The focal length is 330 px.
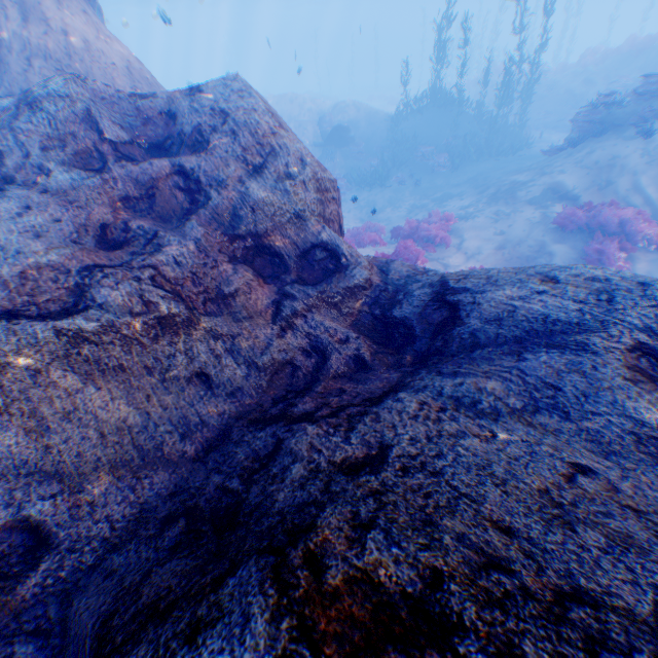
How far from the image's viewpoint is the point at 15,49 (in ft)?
24.1

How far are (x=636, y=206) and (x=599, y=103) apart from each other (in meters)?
4.95

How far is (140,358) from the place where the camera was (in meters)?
3.32

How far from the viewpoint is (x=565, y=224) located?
10.2 metres

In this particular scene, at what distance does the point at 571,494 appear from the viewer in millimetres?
2084

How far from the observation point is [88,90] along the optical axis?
17.7 ft

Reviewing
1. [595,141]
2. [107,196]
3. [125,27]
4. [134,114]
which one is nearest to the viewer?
[107,196]

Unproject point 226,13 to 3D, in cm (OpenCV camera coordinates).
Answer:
(-2004, -6172, 6444)

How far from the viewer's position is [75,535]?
7.61 ft

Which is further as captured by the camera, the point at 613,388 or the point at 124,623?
the point at 613,388

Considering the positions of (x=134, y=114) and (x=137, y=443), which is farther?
(x=134, y=114)

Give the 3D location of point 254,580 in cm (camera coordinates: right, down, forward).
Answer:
(-32, 108, 141)

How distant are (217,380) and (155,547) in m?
1.75

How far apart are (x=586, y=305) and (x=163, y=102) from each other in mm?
7106

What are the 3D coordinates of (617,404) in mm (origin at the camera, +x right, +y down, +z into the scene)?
(2371, 621, 2705)

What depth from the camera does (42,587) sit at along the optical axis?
6.69 feet

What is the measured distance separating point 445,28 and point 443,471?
24.8m

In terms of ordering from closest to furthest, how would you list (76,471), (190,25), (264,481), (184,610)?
(184,610) < (264,481) < (76,471) < (190,25)

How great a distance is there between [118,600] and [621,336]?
13.8ft

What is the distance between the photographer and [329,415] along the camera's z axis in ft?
10.0

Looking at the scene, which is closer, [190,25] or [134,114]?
[134,114]

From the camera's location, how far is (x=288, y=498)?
2174 millimetres

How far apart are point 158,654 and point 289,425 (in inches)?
75.3
